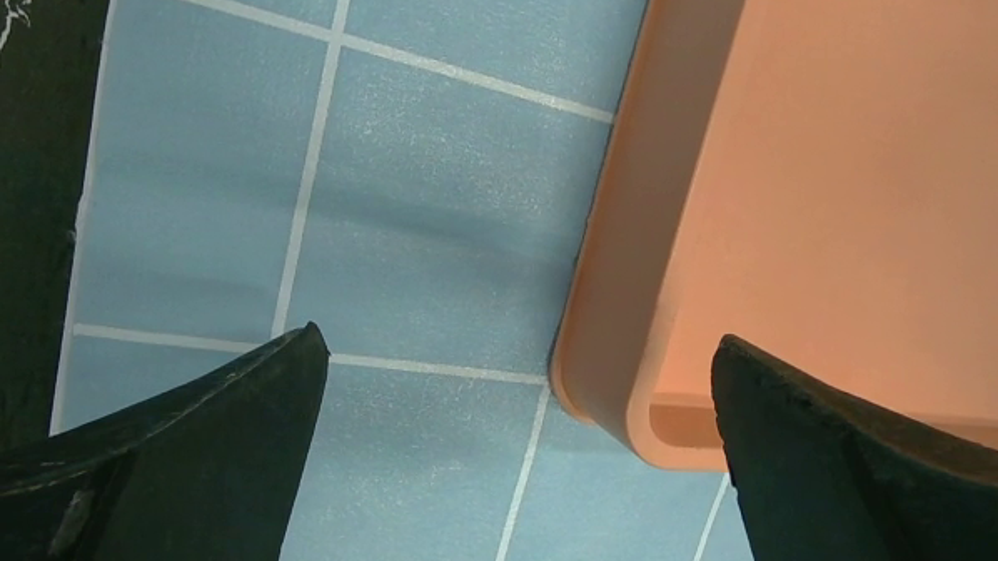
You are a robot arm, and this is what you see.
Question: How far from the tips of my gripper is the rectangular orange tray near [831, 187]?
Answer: About 11.9cm.

